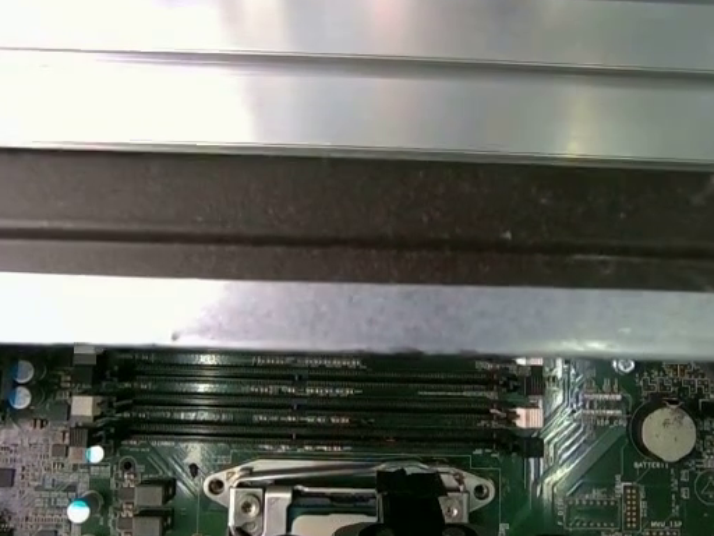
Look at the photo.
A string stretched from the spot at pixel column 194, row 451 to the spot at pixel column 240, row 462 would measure 1.7 cm.
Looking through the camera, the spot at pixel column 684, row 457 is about 19.2 cm away.
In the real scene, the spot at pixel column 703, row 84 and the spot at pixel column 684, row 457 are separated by 15.7 cm, point to point.
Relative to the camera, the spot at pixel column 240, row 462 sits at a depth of 19.5 cm.
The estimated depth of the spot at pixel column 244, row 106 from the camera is 23.8 cm.
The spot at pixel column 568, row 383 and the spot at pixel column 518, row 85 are 12.7 cm apart.
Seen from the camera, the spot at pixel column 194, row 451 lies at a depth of 19.6 cm.
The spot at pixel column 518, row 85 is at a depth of 23.7 cm.
